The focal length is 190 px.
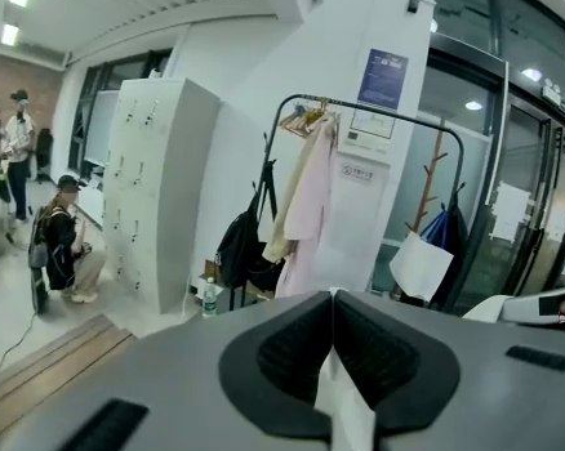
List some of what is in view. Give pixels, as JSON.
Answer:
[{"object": "clothes rack", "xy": [388, 114]}]

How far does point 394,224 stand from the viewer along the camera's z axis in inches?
79.23

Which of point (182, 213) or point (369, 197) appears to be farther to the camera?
point (182, 213)

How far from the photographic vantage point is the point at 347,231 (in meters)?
1.834

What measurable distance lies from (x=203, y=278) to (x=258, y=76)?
8.312ft

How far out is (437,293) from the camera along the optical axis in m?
1.206

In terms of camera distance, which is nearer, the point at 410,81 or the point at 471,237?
the point at 410,81

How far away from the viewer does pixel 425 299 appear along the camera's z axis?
3.729 ft

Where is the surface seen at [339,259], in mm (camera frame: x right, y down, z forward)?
(574, 362, 1948)

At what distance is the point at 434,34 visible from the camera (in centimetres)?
126.4

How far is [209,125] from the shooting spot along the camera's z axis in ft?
7.131

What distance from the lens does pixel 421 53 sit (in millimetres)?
1221

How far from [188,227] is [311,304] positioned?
8.683 feet

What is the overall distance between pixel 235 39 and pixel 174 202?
2185 mm

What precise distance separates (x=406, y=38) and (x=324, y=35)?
94.5 cm

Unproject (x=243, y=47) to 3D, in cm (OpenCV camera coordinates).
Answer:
(-63.4, -217.7, 190.5)

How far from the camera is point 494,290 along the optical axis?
183.4cm
